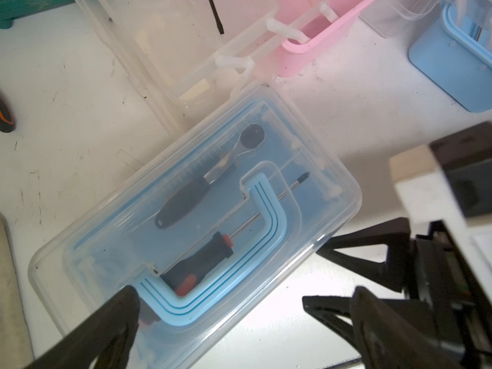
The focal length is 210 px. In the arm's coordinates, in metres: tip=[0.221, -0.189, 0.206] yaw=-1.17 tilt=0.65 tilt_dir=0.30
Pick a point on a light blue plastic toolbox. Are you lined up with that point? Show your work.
Light blue plastic toolbox: at (485, 79)
Going straight down, the gripper lands at: (238, 260)
Error right in the picture ≈ 0.322 m
Error up in the picture ≈ 0.194 m
Picture right, in the arm's axes = (cos(yaw), sin(yaw)) = (cos(-1.17), sin(-1.17)) = (0.390, -0.921)
Picture up, in the arm's axes = (-sin(yaw), cos(yaw)) = (0.921, 0.390)
Move = error right · picture right + error up · picture up = 0.322 · (0.390, -0.921) + 0.194 · (0.921, 0.390) = (0.304, -0.221) m
New position = tip + move = (0.221, -0.189) + (0.304, -0.221) = (0.525, -0.410) m
Distance to move = √(0.304² + (-0.221)²) = 0.376 m
Lined up (within 0.02 m)? 0.376 ≥ 0.02, so no
